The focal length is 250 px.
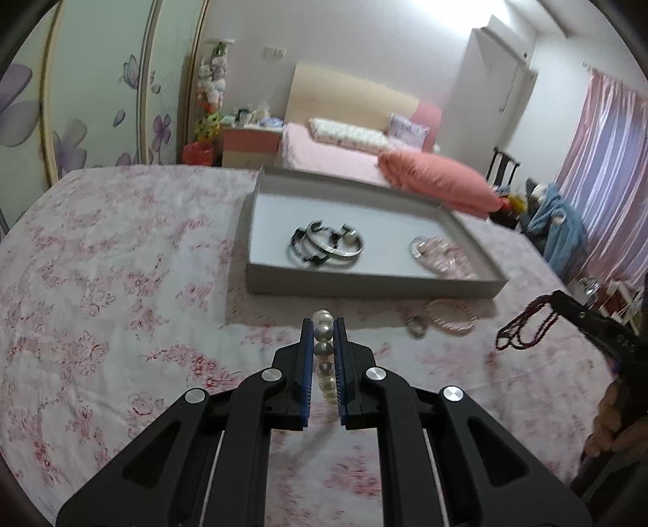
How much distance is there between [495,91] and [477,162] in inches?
38.41

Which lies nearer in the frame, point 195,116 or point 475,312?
point 475,312

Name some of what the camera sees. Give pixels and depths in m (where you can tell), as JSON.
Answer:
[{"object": "silver bangle", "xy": [359, 253]}, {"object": "white pearl bracelet", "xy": [323, 330]}, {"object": "grey tray", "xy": [365, 283], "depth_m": 0.215}, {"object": "pink pearl bracelet", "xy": [450, 316]}, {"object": "silver ring", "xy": [417, 326]}]

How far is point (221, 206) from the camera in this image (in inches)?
11.39

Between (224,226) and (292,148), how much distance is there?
1349mm

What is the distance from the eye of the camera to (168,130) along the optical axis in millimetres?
1377

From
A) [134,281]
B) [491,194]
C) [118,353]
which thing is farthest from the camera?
[491,194]

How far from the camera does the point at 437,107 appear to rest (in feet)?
6.436

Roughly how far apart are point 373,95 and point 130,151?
6.278ft

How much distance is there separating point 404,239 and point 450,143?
2632 mm

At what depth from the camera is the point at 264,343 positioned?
0.570ft

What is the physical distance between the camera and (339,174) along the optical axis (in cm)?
128.7

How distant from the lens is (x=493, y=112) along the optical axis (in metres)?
2.006

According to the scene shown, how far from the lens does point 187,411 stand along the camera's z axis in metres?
0.053

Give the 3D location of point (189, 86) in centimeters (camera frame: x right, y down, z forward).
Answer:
(-108.2, -142.8, 143.0)

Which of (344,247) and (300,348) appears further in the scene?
(344,247)

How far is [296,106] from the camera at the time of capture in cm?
177.8

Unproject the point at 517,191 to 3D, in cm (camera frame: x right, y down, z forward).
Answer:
(224.7, -83.2, 216.0)
